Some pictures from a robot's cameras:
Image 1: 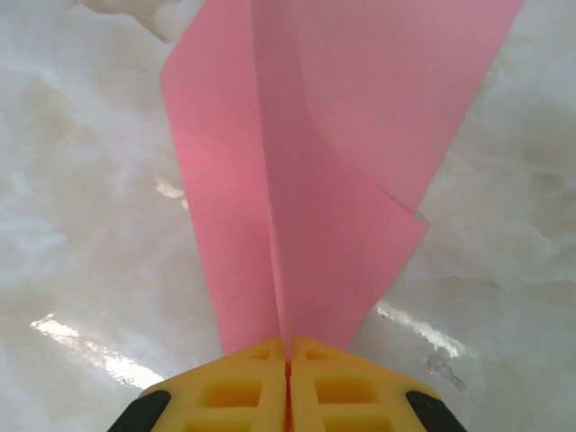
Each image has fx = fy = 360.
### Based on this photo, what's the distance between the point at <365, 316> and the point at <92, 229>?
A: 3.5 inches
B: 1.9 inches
A

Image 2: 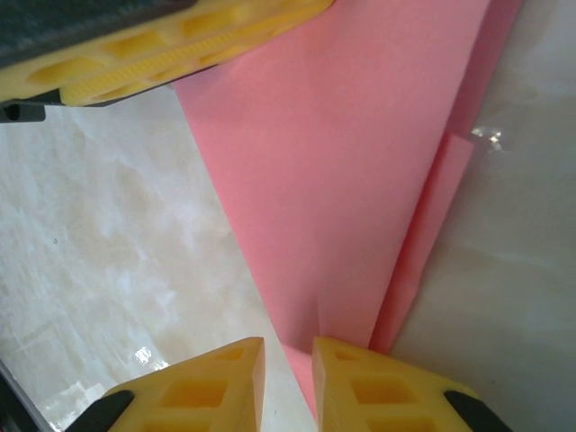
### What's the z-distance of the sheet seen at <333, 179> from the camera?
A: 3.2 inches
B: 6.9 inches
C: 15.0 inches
A

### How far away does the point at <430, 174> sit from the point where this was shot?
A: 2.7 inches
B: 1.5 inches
A

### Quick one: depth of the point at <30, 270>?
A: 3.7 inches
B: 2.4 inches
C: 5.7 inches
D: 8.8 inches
D

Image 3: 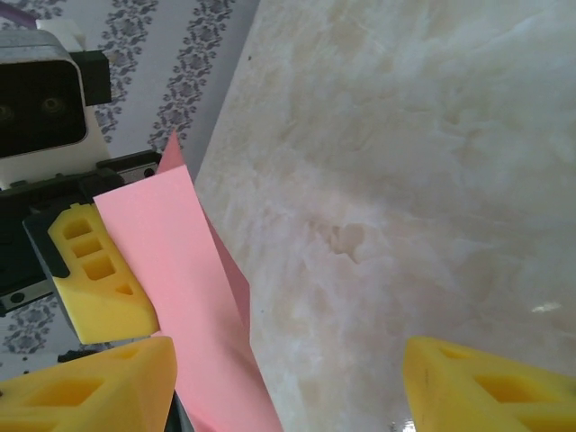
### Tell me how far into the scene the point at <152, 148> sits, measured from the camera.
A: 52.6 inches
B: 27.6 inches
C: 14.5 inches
B

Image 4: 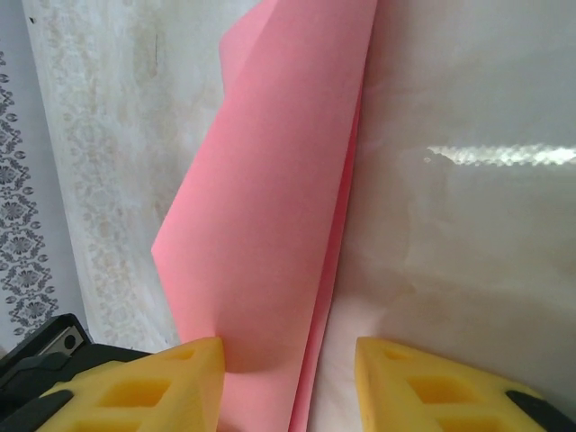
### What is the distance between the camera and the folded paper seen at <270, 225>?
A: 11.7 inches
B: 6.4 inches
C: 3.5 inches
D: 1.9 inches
C

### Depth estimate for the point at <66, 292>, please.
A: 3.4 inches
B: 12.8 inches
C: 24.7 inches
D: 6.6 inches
C

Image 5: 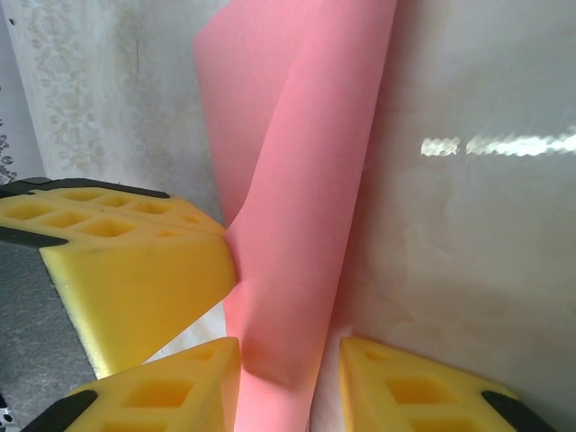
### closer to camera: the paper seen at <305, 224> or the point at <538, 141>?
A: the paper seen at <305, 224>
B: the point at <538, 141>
B

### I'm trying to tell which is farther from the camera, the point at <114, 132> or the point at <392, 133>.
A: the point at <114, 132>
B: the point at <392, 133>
A

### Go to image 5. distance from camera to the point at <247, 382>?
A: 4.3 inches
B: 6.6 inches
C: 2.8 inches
A

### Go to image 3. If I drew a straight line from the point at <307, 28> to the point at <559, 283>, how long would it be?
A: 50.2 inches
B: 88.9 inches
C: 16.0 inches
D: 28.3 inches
C

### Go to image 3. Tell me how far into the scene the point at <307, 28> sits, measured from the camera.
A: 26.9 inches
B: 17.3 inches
B

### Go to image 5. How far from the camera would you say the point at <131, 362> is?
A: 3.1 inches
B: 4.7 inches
A

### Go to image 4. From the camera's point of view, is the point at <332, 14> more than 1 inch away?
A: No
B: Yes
B

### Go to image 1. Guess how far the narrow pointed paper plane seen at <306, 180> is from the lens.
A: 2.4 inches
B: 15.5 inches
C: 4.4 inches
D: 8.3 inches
C

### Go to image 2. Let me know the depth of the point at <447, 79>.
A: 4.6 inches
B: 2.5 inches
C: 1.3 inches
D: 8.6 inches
B

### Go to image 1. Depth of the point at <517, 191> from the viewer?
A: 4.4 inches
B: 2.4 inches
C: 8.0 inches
A

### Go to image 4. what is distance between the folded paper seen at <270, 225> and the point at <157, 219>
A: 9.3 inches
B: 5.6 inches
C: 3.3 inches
B

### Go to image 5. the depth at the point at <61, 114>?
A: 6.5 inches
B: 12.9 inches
B

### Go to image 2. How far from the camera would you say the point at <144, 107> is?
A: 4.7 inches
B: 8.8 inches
A

